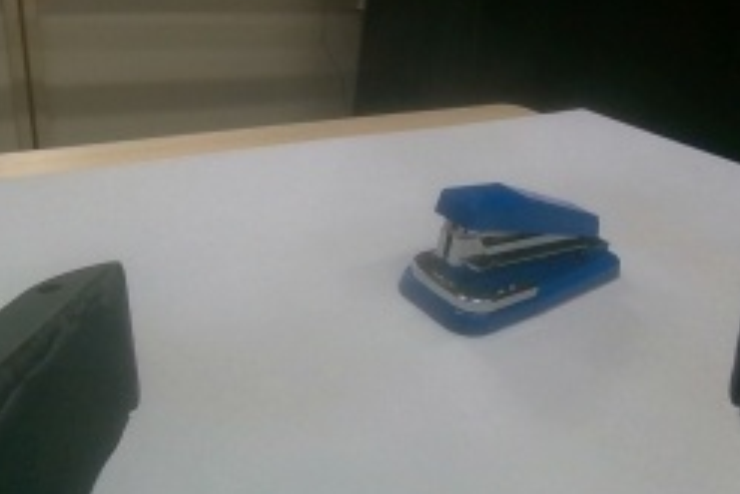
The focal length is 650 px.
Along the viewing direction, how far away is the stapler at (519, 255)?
332mm
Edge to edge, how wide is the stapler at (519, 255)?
69mm
